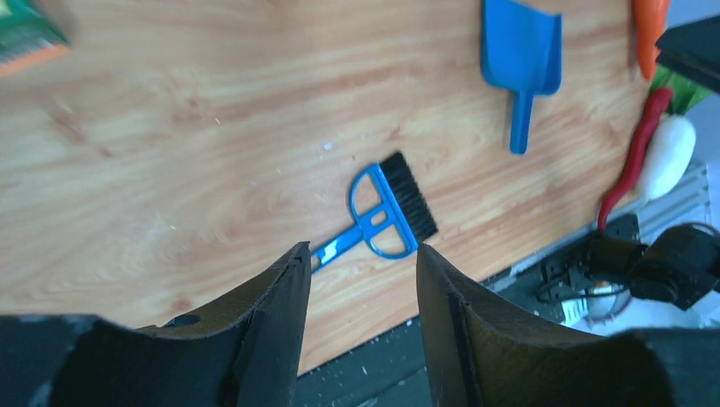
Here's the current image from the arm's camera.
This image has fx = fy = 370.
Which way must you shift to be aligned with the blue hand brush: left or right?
The answer is right.
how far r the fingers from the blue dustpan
Close to 40.6 centimetres.
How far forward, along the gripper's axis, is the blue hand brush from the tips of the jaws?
Estimated 17.0 centimetres.
